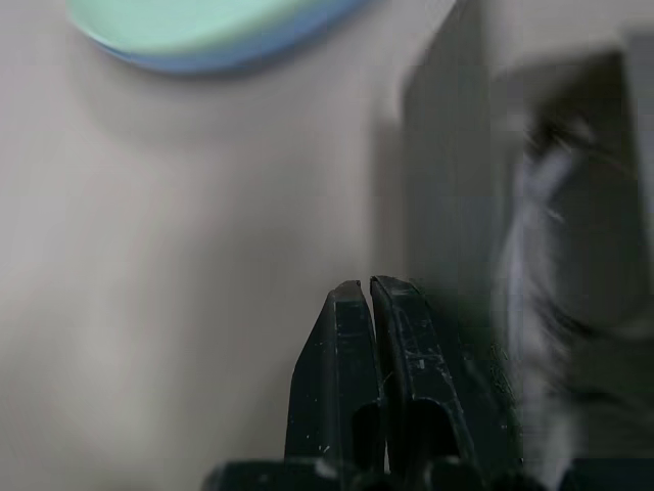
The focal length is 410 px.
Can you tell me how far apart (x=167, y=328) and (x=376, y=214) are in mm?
91

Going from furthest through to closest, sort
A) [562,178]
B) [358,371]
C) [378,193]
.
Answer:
[378,193]
[562,178]
[358,371]

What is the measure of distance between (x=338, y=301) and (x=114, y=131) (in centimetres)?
16.3

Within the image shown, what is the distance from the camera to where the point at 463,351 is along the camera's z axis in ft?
0.228

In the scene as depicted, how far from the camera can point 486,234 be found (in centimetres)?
8.0

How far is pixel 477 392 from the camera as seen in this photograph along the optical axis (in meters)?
0.062

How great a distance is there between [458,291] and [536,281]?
1.8cm

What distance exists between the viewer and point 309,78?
6.17 inches

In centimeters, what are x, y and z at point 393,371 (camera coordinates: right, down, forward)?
(1.1, 2.1, 6.8)

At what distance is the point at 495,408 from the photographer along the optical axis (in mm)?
60

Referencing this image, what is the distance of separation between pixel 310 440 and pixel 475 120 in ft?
0.218

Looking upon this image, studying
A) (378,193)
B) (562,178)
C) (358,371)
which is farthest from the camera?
(378,193)

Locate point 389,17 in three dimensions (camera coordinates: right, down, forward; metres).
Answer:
(0.024, -0.086, 0.150)

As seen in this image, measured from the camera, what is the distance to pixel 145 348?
15.6cm

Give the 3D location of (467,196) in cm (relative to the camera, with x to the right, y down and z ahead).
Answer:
(2.9, -1.0, 8.2)

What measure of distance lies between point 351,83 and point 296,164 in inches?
1.44

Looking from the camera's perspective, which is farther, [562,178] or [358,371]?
[562,178]

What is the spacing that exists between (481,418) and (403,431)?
0.040 feet

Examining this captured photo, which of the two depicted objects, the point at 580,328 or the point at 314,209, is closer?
the point at 580,328

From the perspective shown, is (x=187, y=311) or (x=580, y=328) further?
(x=187, y=311)

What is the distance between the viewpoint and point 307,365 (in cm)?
6.7

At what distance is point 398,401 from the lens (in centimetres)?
6.4

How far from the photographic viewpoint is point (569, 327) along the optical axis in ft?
0.268
